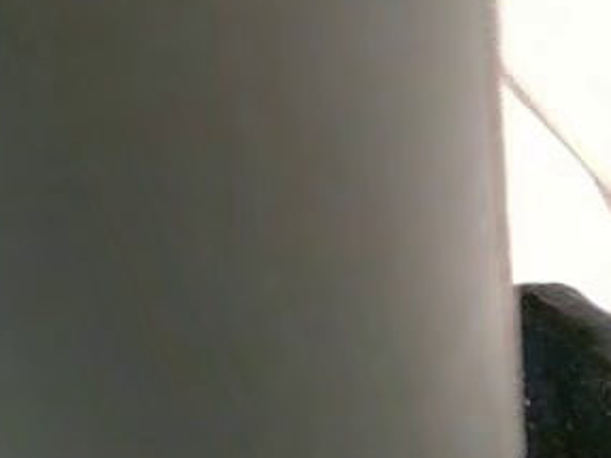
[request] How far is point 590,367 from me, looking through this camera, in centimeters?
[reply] Its depth is about 7.3 cm.
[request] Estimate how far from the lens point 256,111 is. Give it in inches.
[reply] It's 1.9 in away.
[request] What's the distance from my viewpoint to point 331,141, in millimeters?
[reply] It's about 52 mm away.
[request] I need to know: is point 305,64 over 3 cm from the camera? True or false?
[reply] True.
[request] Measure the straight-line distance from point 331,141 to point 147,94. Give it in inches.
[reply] I'd say 0.5 in.
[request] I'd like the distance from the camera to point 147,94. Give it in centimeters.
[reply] 4.5 cm from the camera.
